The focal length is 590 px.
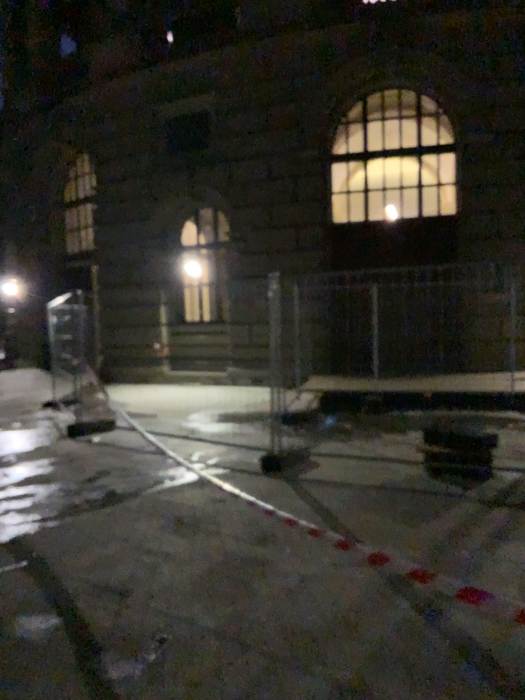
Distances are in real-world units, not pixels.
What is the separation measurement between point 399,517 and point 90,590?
2.26m

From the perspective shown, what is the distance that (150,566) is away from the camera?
11.5ft

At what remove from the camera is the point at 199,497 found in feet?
16.1

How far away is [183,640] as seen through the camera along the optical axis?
8.77 ft

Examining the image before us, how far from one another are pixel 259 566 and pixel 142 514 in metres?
1.32

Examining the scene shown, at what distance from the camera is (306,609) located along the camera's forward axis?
294 cm

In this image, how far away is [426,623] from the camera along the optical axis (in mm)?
2811

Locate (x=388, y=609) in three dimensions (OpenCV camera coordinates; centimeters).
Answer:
(63, 134, 294)

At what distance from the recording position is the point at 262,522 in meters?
4.28

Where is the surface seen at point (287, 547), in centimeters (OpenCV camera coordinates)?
(17, 131, 378)

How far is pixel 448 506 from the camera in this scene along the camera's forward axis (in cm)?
452

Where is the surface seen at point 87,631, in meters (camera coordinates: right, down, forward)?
(-0.81, 1.35, 2.75)

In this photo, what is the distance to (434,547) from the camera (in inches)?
151

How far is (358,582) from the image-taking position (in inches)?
128
